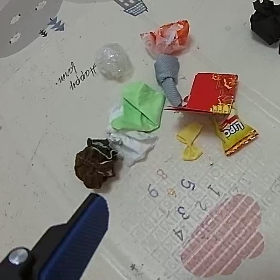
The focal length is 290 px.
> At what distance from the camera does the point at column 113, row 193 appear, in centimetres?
52.1 centimetres.
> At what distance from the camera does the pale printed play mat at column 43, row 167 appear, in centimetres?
58.1 centimetres.
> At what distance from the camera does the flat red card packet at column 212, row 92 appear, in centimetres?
51.4 centimetres.
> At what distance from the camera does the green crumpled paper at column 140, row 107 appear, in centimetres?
53.9 centimetres.
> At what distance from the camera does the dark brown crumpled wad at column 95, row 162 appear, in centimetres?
48.3 centimetres.
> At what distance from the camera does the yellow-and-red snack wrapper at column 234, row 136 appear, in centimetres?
47.2 centimetres.
